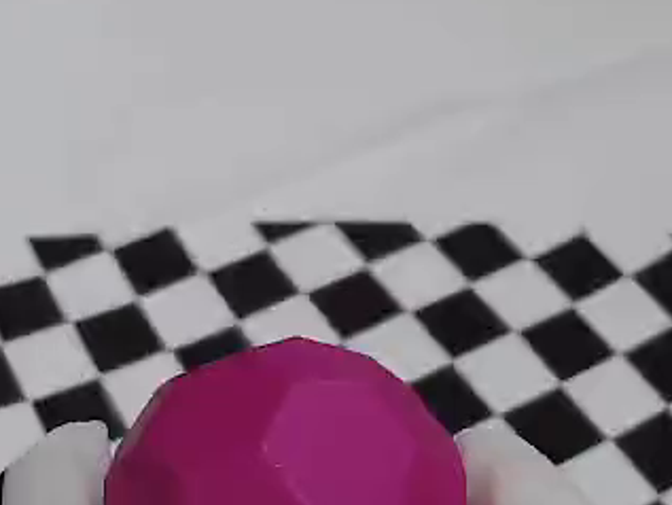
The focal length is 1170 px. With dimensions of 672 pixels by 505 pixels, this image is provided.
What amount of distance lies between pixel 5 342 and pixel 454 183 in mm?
138

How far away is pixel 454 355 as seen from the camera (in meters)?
0.298

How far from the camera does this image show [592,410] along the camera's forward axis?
285 millimetres

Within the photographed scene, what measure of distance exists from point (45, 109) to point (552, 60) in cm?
17.0

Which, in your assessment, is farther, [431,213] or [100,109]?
[100,109]

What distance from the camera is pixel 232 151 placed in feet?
1.159

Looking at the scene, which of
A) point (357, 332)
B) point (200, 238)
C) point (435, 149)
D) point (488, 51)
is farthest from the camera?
point (488, 51)

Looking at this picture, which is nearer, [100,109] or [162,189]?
[162,189]

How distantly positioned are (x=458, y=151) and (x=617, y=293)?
0.071 m

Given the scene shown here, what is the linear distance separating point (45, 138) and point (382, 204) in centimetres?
10.9

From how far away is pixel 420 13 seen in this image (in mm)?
405

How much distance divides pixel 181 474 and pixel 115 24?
1.044 feet

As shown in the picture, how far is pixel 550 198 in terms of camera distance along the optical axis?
0.340 meters

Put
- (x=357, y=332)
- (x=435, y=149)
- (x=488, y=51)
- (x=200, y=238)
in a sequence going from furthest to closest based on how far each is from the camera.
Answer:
(x=488, y=51)
(x=435, y=149)
(x=200, y=238)
(x=357, y=332)

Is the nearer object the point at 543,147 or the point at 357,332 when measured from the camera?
the point at 357,332

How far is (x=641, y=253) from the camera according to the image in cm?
32.4

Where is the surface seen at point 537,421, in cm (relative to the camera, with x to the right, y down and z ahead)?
(5.0, 4.2, 28.3)

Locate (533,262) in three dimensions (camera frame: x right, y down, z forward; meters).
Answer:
(0.055, 0.003, 0.322)

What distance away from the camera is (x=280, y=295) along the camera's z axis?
0.313 meters

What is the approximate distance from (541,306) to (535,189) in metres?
0.046

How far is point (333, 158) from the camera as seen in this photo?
352 mm

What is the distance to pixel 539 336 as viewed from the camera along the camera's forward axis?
30.2 cm

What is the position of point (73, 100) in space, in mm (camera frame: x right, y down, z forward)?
(-86, -49, 369)
